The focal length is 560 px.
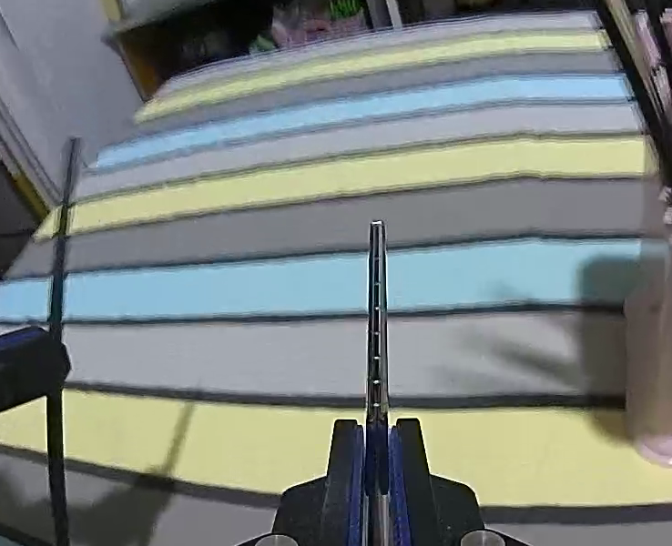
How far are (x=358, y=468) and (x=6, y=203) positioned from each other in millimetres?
2167

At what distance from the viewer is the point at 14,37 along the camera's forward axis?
42.33 inches

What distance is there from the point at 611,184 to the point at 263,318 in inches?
8.75

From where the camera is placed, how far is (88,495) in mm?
260

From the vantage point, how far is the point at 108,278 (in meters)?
0.396

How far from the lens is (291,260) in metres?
0.344

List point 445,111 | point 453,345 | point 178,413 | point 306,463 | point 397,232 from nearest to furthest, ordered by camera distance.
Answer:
point 306,463, point 453,345, point 178,413, point 397,232, point 445,111

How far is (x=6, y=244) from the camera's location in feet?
6.721

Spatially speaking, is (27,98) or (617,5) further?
(27,98)

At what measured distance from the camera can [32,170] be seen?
1.303 metres

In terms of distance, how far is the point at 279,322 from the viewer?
0.309m

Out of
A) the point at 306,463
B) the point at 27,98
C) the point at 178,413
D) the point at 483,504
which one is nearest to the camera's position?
the point at 483,504

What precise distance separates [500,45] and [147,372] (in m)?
0.422

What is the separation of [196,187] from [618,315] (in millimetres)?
336

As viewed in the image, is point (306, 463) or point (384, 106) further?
point (384, 106)

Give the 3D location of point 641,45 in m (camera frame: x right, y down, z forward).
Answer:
(0.069, -0.053, 0.108)

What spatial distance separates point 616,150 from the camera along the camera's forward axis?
1.080 ft

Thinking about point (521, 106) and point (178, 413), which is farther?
point (521, 106)

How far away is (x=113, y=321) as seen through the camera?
0.357m

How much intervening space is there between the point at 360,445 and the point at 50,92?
1397 mm

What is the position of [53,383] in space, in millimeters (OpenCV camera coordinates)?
(-88, 33, 155)

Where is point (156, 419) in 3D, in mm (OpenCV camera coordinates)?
(-98, 78, 285)

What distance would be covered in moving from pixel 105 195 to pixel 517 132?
0.370m
